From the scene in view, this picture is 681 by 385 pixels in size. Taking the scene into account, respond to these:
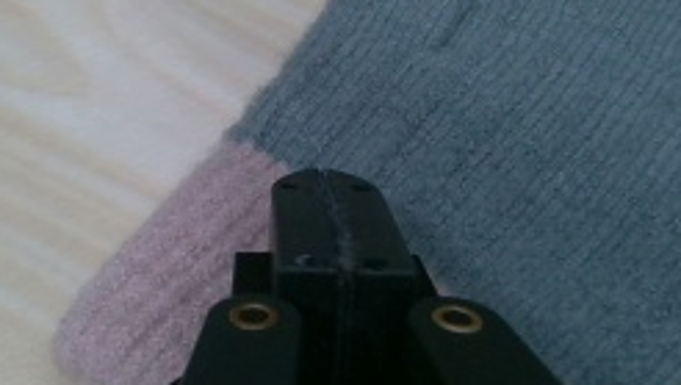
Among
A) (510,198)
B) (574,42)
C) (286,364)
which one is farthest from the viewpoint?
(574,42)

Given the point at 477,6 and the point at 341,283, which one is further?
the point at 477,6

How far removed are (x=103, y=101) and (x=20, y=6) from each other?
0.122ft

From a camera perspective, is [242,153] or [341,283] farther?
[242,153]

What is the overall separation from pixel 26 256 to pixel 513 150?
10.1cm

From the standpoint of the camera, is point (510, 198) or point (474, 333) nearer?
point (474, 333)

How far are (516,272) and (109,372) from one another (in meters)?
0.07

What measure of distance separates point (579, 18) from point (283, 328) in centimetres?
11.5

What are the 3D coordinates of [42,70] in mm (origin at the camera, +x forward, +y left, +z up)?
(135, 71, 29)

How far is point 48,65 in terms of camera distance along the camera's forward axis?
0.445 ft

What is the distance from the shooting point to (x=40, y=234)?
0.393ft

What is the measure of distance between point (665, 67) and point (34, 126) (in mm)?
140

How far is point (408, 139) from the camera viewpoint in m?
0.12

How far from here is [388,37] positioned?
0.459 feet

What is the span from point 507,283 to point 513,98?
0.138 feet

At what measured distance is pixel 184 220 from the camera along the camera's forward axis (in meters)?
0.12

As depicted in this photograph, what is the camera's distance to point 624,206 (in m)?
0.12

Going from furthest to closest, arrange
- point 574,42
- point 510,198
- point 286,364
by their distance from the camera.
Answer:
point 574,42 > point 510,198 > point 286,364

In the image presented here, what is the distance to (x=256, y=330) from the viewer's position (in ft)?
0.22

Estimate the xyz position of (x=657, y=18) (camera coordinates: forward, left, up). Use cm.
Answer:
(14.9, -7.3, 4.1)

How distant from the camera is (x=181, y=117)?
0.13m

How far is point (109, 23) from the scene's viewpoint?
142 mm

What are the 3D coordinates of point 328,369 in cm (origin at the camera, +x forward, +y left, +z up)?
(7.8, 0.2, -2.3)
